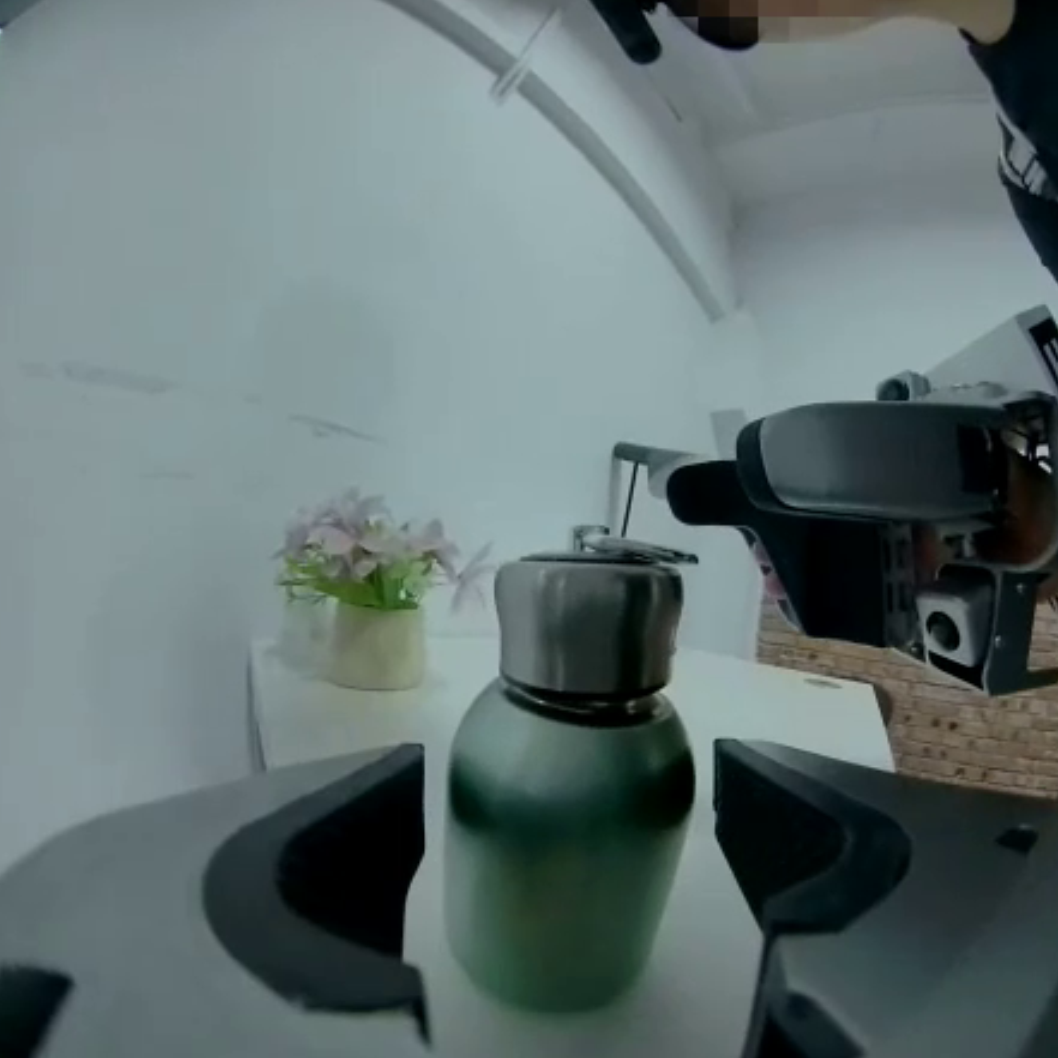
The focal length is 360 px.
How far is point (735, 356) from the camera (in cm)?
147.4
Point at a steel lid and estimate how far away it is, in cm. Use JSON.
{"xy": [586, 624], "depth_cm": 7.6}
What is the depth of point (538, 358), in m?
0.69
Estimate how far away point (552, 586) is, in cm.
7.6
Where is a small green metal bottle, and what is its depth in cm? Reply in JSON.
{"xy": [564, 836], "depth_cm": 6.6}
